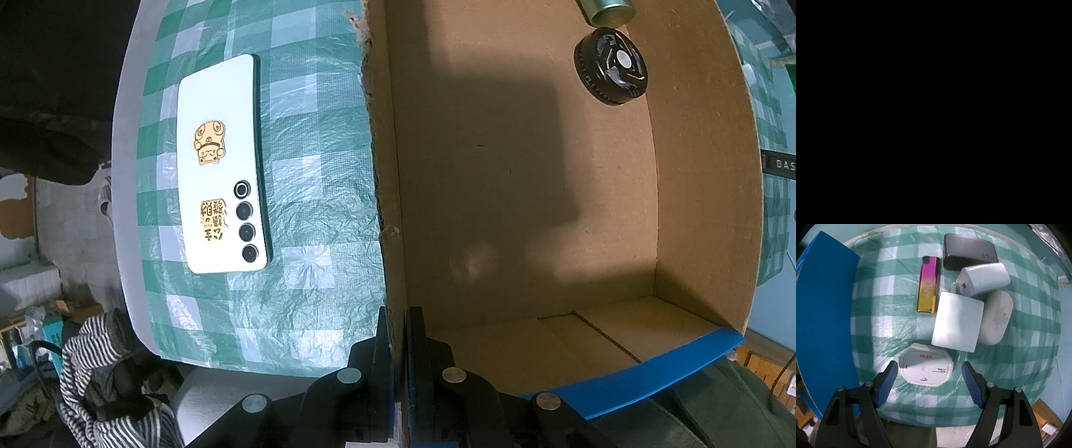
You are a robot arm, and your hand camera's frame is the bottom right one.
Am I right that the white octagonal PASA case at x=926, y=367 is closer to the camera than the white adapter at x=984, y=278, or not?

No.

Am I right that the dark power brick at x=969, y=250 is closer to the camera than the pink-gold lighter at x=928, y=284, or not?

Yes.

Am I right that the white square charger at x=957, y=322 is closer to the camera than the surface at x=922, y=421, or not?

Yes.

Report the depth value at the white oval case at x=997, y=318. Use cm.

Somewhere near 10.5 cm.

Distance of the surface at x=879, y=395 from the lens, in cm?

The camera is 6.2 cm from the surface at x=879, y=395.

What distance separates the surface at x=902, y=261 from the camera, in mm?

Close to 125 mm.

